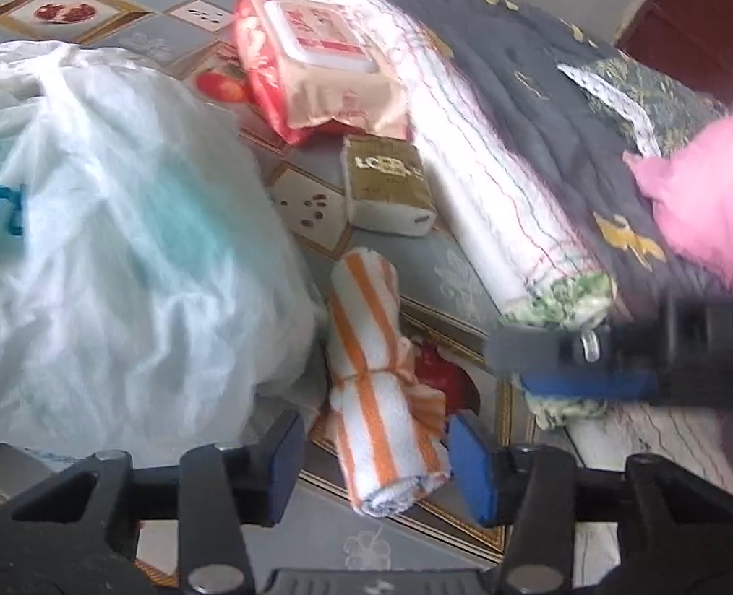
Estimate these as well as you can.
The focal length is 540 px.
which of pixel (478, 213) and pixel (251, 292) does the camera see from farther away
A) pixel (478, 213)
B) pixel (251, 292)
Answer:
A
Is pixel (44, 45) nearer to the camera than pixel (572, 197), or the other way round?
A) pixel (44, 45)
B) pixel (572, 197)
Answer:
A
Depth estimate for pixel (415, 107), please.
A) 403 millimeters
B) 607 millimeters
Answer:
A
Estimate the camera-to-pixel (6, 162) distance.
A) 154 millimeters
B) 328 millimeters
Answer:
A
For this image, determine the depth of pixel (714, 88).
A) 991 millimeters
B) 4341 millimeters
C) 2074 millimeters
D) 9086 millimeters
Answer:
C
